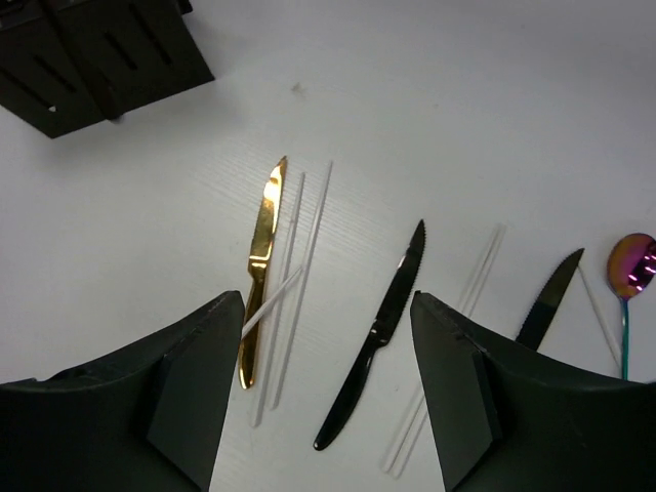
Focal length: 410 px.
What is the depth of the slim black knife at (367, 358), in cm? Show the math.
Real span ≈ 19.6 cm
Edges: (324, 448), (425, 238)
Span in the image = √((425 - 324)² + (448 - 238)²) = 233 px
Depth = focal length × real span / span in the image = 410 × 19.6 / 233 = 34.5 cm
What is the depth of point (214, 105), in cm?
41.9
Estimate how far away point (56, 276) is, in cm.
38.6
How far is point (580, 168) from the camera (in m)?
0.369
